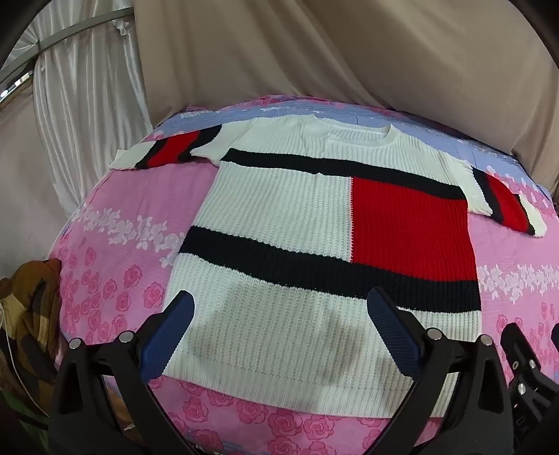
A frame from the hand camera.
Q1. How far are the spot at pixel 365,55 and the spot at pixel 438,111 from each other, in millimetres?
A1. Around 265 millimeters

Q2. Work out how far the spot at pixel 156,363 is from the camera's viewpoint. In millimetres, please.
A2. Around 62 millimeters

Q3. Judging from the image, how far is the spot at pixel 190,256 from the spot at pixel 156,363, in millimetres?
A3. Around 171 millimeters

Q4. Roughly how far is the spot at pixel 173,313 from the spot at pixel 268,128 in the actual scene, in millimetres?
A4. Around 428 millimeters

